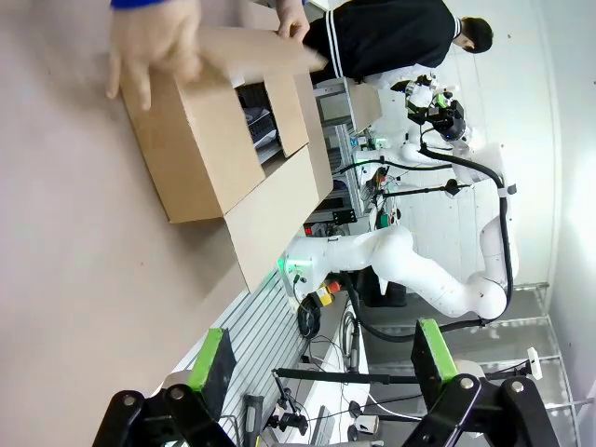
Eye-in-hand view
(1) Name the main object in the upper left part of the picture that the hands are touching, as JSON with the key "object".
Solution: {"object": "open cardboard box"}
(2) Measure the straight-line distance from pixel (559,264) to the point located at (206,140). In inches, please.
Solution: 138.8 inches
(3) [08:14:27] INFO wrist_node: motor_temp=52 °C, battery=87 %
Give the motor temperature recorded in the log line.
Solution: 52 °C
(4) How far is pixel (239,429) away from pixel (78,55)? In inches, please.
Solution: 34.5 inches
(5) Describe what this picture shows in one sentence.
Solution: A sideways view from a gripper with green-padded fingers shows a person's hands at an open cardboard box on a table, with a white robot arm and another person in dark clothing in the background.
